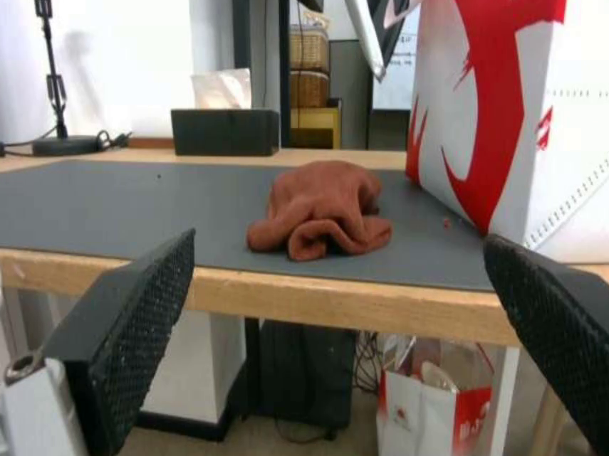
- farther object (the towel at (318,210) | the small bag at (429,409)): the small bag
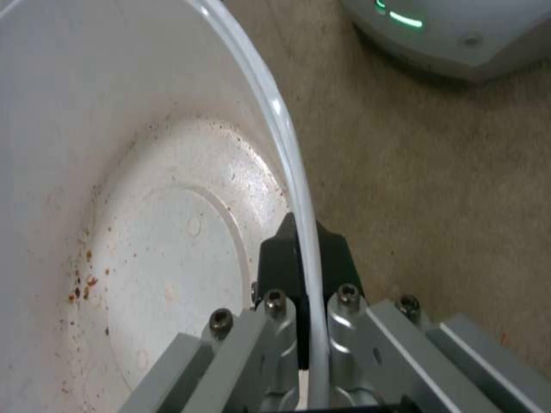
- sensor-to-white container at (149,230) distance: 7.6 in
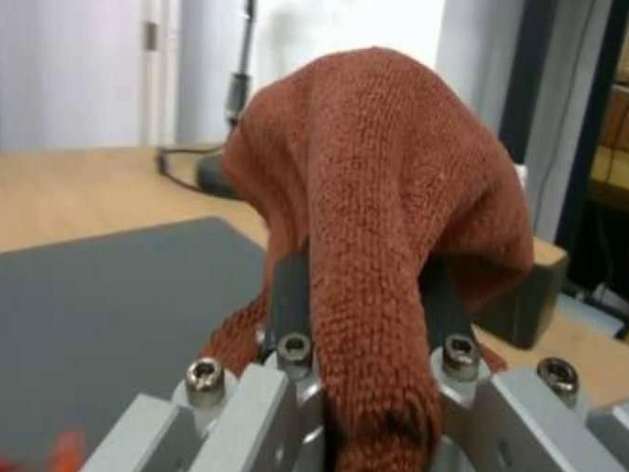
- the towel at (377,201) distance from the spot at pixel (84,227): 21.6 in
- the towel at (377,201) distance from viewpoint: 4.0 in
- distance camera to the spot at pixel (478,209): 5.3 in
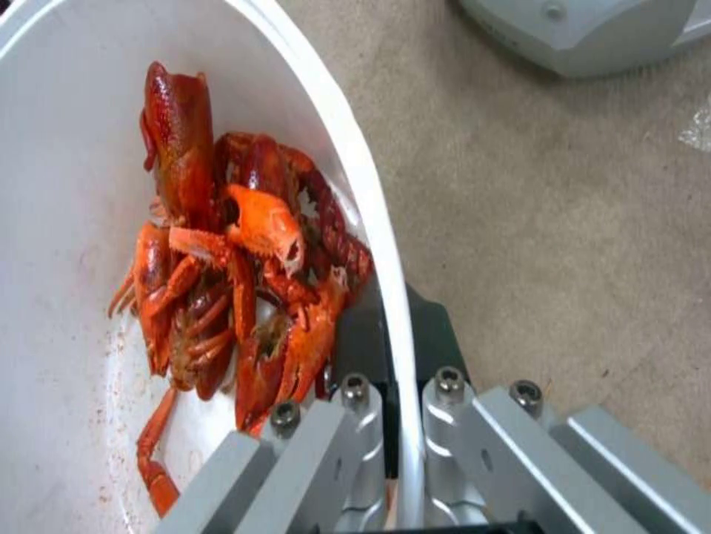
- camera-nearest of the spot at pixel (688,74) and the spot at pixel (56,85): the spot at pixel (56,85)
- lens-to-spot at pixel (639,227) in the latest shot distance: 22.5 in
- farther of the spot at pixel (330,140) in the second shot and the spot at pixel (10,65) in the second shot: the spot at pixel (330,140) in the second shot
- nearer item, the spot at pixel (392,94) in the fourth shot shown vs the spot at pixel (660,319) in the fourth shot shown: the spot at pixel (660,319) in the fourth shot shown
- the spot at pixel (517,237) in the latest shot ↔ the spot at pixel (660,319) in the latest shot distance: 9.1 in
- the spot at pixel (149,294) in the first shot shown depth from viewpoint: 3.4 in
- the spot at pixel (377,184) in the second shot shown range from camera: 26.8 in
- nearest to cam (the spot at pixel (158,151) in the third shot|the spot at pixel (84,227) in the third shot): the spot at pixel (84,227) in the third shot
